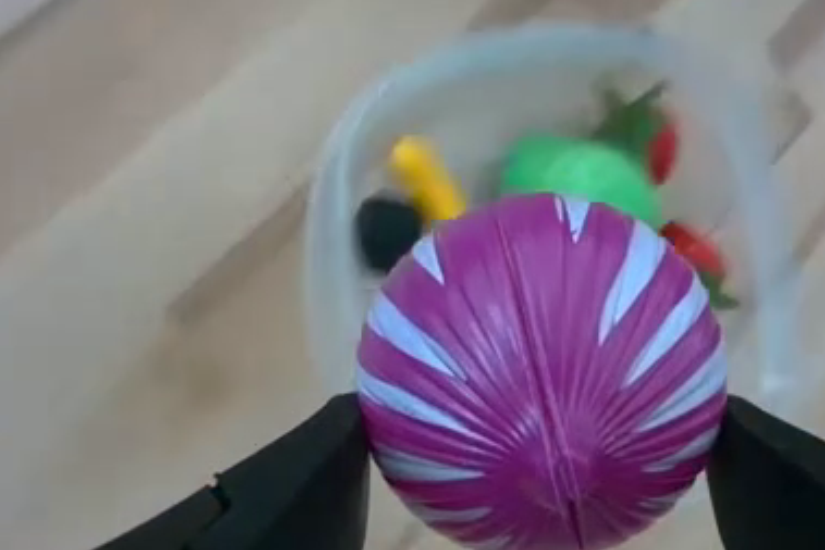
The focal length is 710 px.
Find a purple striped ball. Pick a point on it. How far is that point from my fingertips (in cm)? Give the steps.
Where the fingertips would meet: at (537, 427), depth ~ 11.0 cm
Purple striped ball: at (545, 361), depth ~ 9.5 cm
Ahead = object depth - fingertip depth = 9.5 - 11.0 = -1.5 cm
Right of the fingertips ~ 0.0 cm
Down from the fingertips ~ -1.1 cm
Total distance = sqrt(ahead**2 + right**2 + down**2) = sqrt((-1.5)**2 + 0.0**2 + (-1.1)**2) = 1.9 cm
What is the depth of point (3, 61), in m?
0.23
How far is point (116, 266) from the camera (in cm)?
23.5
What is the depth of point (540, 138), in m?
0.26
